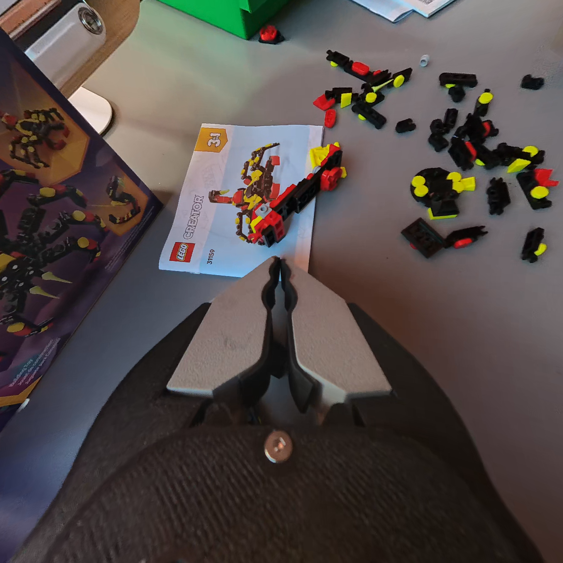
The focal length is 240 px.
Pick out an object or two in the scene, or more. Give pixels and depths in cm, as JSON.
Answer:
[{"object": "pale blue instruction booklet", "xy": [219, 195], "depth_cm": 18.2}, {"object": "grey table", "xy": [396, 320], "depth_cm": 14.6}]

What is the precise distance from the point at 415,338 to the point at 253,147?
0.604ft

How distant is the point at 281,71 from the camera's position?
0.218 metres

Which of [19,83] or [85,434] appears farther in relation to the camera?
[85,434]

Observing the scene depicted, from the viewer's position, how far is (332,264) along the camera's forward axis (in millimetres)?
160

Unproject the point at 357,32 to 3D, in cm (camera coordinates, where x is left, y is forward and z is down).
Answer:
(-7.2, 22.4, -23.6)

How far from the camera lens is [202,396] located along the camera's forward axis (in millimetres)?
63

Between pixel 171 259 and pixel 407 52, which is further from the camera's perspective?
pixel 407 52

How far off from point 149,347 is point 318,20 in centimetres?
33.4

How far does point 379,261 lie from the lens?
157mm

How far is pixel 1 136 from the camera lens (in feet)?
0.306

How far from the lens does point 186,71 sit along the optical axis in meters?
0.228

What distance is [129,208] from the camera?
0.514 feet

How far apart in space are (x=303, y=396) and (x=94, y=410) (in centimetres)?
14.5

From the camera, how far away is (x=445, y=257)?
0.154 m

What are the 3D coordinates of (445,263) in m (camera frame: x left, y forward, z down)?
(-0.106, 0.153, -0.012)

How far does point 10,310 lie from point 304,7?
357 mm

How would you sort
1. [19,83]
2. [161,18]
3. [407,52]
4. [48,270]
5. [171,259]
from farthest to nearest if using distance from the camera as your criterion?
1. [161,18]
2. [407,52]
3. [171,259]
4. [48,270]
5. [19,83]
